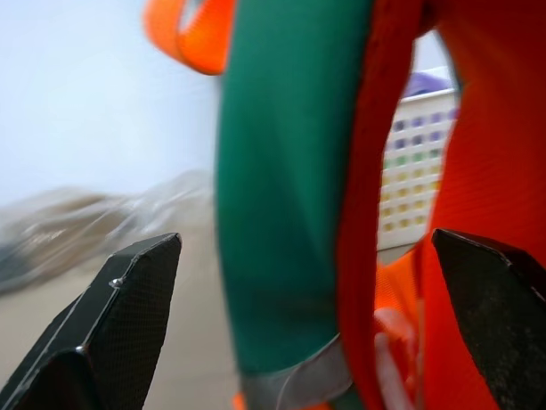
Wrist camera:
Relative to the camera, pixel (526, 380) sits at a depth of 0.067 metres.
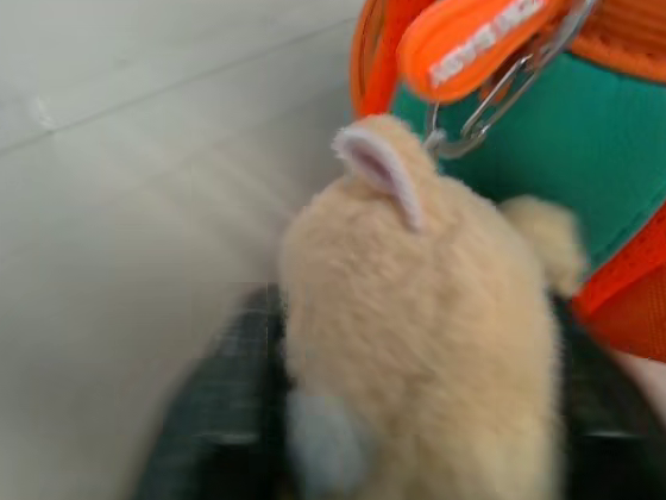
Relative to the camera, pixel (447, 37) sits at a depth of 0.071 metres.
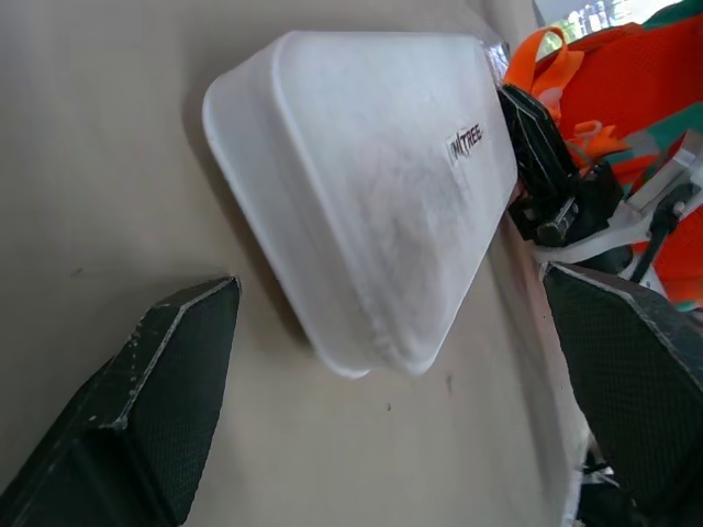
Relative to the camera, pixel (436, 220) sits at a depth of 0.126 metres.
